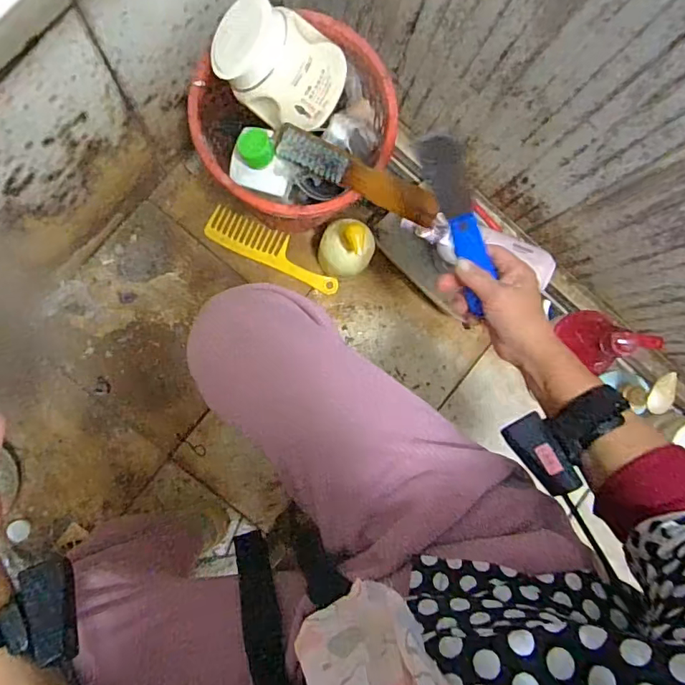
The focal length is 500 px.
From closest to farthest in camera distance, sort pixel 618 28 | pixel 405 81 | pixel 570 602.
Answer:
pixel 570 602, pixel 618 28, pixel 405 81

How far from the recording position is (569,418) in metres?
0.42

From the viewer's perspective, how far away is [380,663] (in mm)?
245

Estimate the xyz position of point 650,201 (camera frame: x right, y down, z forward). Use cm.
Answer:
(36.9, -16.9, 59.6)

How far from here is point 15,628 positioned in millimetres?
350

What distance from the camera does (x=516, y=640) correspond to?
240 millimetres

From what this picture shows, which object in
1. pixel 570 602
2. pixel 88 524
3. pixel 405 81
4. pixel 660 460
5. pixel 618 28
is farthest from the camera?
pixel 88 524

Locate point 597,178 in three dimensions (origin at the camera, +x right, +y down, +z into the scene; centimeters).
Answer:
(32.0, -20.6, 62.2)

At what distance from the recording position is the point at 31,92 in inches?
18.72

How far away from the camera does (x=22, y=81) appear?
457mm

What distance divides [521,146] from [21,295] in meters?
0.73

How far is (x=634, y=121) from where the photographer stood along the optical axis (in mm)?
526

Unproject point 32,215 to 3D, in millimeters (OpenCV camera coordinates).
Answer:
(-381, -156, 611)

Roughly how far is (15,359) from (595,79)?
85.3cm

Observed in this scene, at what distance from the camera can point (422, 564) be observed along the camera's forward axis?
0.37 m

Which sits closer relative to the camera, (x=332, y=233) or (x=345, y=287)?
(x=332, y=233)

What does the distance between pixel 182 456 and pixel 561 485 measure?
61.1 cm

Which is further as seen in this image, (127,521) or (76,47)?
(127,521)

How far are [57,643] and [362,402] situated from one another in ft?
0.93

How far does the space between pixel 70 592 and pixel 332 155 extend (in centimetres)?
50.1

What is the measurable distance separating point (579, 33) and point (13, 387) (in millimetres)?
876

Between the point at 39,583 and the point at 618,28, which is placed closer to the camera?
the point at 39,583

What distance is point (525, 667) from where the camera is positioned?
230 millimetres
